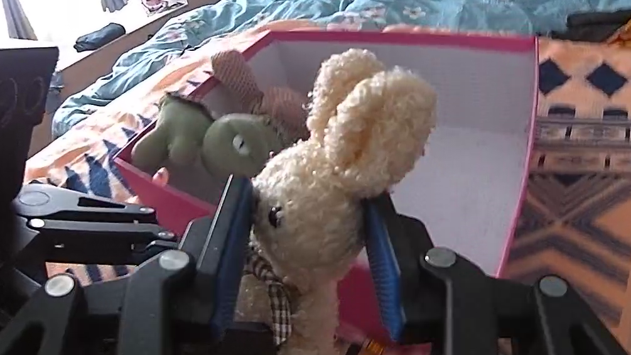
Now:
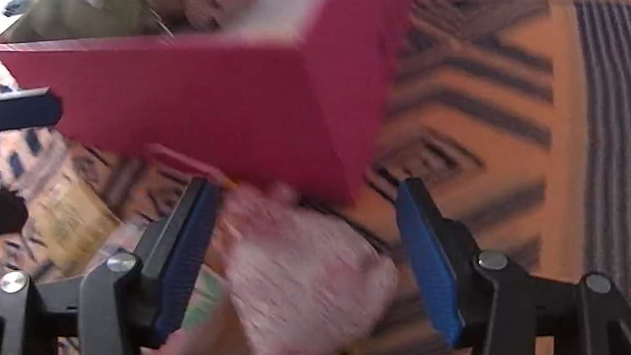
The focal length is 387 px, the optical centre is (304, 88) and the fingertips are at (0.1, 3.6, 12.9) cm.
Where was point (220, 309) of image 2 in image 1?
out of view
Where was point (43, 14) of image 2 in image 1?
[180, 143]
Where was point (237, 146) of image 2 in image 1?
[377, 314]
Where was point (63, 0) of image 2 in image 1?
[206, 136]
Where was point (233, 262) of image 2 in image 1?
out of view
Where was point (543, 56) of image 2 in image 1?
[625, 238]
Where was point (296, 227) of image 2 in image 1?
out of view
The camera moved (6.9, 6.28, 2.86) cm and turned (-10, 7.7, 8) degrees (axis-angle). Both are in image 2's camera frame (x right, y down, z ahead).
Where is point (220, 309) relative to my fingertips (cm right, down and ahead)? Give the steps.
In image 1: out of view, so can't triangulate
Estimated depth ≈ 14.6 cm
Right of the camera ≈ -3.7 cm
Down from the camera ≈ 9.6 cm
Offset = (right, down, depth) − fingertips = (-3.7, 9.6, 14.6) − (0.1, 3.6, 12.9) = (-3.8, 6.0, 1.7) cm
Between the fingers? no
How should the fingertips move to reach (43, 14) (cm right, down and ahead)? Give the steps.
In image 1: (180, 143)
Lens distortion: too large to triangulate
Estimated depth ≈ 24.4 cm
Right of the camera ≈ -20.1 cm
Down from the camera ≈ -5.8 cm
Offset = (right, down, depth) − fingertips = (-20.1, -5.8, 24.4) − (0.1, 3.6, 12.9) = (-20.2, -9.4, 11.5) cm
Between the fingers? no
